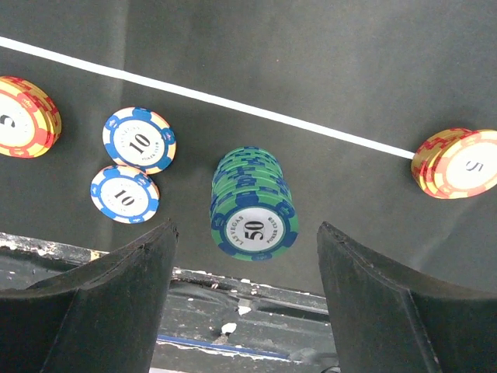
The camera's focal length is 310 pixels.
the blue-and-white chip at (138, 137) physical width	3.9 cm.
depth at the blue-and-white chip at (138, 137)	16.8 cm.
